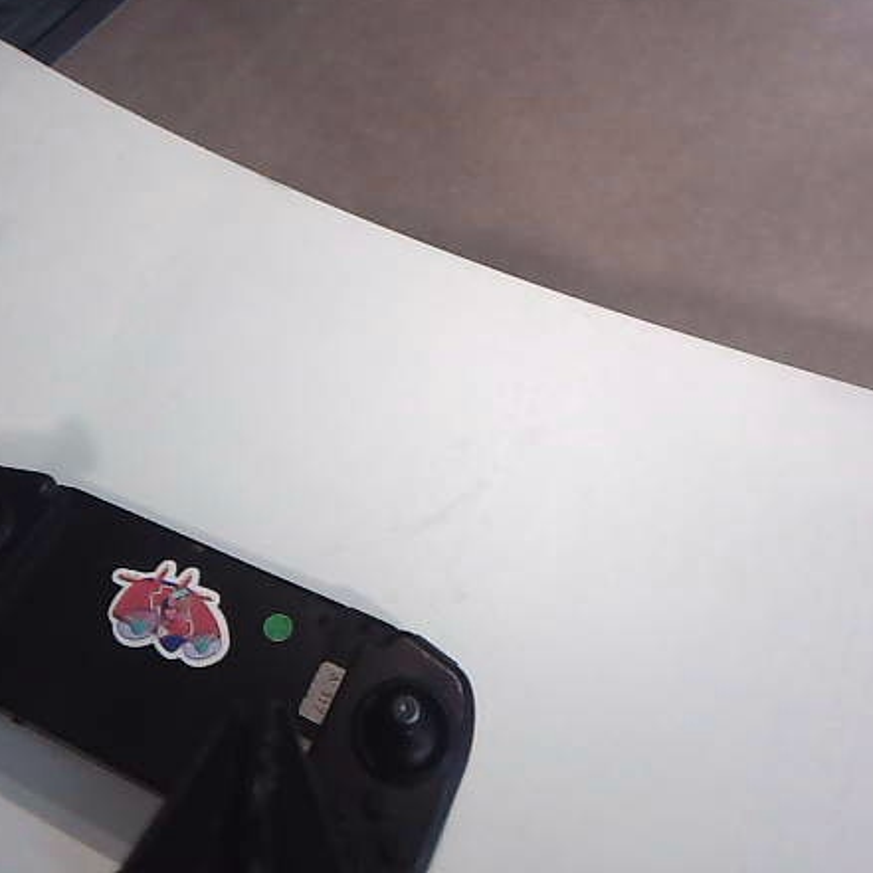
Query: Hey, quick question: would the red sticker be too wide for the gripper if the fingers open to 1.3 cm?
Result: yes
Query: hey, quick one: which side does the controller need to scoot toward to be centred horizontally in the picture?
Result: right
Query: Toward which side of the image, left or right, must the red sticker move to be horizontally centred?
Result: right
